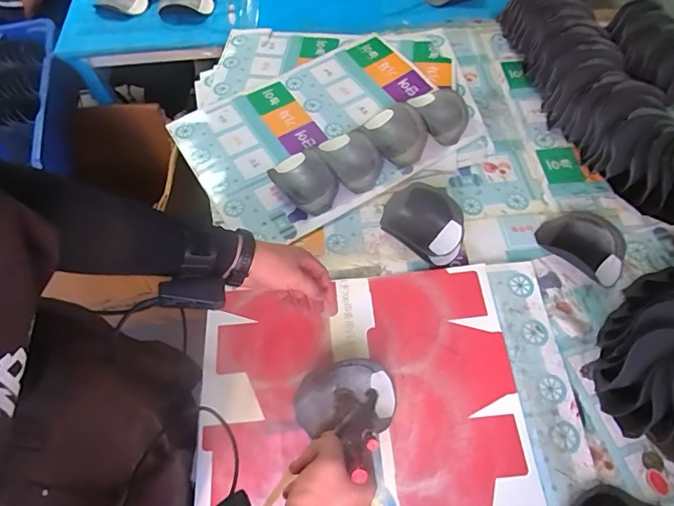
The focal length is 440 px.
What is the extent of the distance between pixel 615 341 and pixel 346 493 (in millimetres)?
480

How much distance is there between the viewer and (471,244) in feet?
2.569

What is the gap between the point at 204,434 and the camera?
63.1 centimetres

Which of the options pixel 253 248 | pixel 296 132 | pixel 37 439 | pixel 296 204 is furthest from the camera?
pixel 296 132

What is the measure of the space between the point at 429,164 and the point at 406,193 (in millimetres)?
125

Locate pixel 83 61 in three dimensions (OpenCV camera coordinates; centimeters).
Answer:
(-65.8, -49.6, 114.5)

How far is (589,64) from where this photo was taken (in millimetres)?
848

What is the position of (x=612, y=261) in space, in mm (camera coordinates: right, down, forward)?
(470, 14, 754)

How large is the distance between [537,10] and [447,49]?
0.205 metres

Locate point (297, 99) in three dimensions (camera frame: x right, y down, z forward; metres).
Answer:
(-0.088, -0.340, 0.981)

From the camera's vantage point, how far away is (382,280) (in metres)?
0.750

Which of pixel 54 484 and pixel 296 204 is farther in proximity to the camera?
pixel 296 204

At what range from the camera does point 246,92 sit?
39.23 inches

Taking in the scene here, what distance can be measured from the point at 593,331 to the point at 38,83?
134.5 cm

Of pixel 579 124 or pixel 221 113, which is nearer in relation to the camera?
pixel 579 124

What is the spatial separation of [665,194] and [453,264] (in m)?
0.392

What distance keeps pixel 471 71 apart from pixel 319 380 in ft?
2.593

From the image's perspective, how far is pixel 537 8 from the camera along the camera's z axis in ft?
3.244

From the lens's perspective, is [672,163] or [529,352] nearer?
[529,352]

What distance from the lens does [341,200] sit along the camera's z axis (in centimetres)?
83.1

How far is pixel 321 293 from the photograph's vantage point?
1.996 feet

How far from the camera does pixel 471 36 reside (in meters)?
1.111

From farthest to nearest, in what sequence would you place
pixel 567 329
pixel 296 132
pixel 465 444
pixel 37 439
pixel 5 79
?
1. pixel 5 79
2. pixel 296 132
3. pixel 567 329
4. pixel 465 444
5. pixel 37 439
